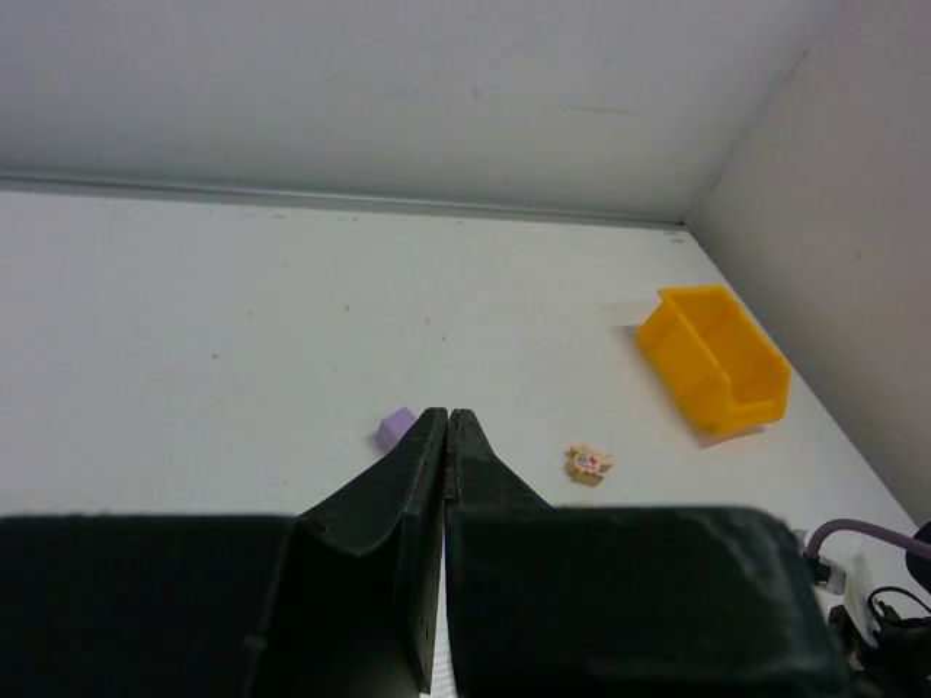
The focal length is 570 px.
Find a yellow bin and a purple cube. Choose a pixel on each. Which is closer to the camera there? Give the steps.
Yellow bin: at (729, 399), depth ≈ 61.1 cm
Purple cube: at (393, 422), depth ≈ 47.7 cm
Compare the depths: 47.7 < 61.1
Closer: purple cube
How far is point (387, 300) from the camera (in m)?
0.605
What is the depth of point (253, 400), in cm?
47.9
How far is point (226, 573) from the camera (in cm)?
3.2
